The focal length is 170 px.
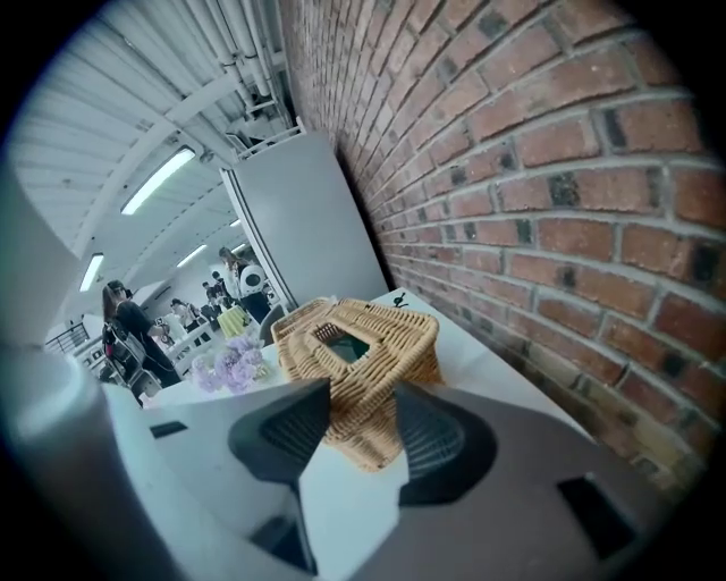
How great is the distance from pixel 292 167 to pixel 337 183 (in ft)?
0.755

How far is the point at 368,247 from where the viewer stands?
85.3 centimetres

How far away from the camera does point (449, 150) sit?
0.250 meters

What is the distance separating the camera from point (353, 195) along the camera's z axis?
97.1 centimetres

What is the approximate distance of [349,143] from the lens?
0.629 m

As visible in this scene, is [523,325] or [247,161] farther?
[247,161]

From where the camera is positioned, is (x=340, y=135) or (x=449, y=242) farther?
(x=340, y=135)

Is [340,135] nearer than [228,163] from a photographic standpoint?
Yes

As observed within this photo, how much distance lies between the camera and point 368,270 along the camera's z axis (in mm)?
884

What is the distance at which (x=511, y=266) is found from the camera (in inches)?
9.92

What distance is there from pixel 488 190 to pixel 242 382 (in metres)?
0.573

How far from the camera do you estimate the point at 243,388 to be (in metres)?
0.291

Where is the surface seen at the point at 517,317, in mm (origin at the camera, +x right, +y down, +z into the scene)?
(302, 48, 272)

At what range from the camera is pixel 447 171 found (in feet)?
0.941

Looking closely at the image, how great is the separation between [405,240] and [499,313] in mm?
411

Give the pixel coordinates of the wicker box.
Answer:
(401,354)

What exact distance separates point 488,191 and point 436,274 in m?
0.315

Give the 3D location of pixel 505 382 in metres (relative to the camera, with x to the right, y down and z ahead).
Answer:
(0.155, 0.099, 0.145)
